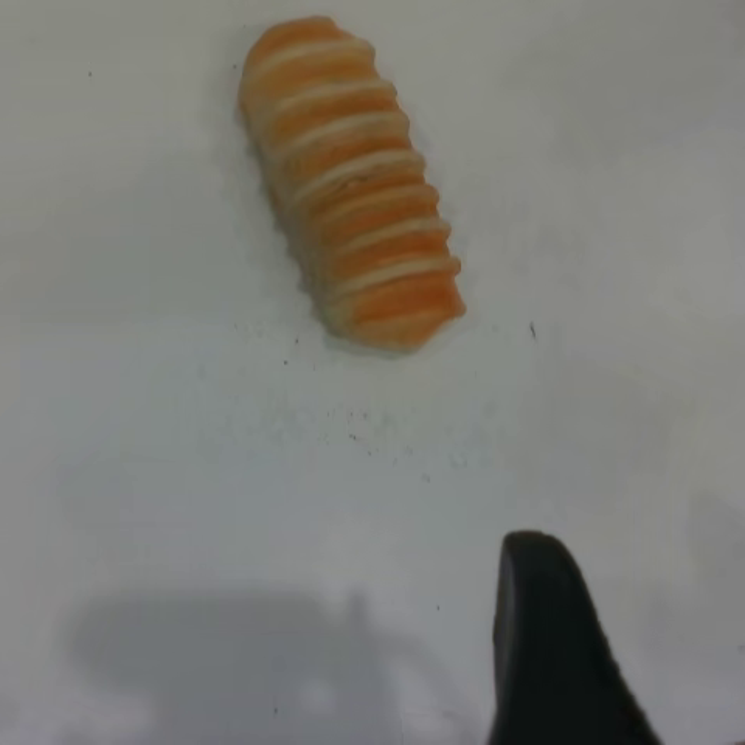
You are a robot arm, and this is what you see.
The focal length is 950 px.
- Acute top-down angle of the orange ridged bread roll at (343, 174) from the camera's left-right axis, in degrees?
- approximately 69 degrees
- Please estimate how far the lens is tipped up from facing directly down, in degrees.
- approximately 17 degrees
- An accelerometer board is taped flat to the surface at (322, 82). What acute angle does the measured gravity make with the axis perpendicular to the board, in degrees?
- approximately 9 degrees
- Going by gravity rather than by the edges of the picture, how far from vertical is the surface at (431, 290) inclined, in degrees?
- approximately 65 degrees
